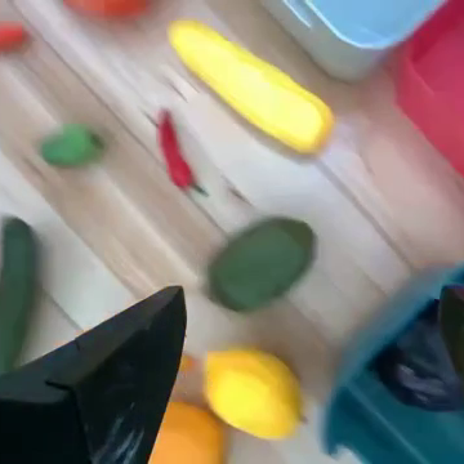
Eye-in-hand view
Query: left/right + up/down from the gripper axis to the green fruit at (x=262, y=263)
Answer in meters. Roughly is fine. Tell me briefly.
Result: Go 0.02 m left and 0.05 m down.
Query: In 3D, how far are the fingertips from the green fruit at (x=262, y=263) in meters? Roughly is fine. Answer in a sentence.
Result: The green fruit at (x=262, y=263) is located 0.14 m from the end effector's fingertips.
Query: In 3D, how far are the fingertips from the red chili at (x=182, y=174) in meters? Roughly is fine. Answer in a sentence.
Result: The red chili at (x=182, y=174) is located 0.19 m from the end effector's fingertips.
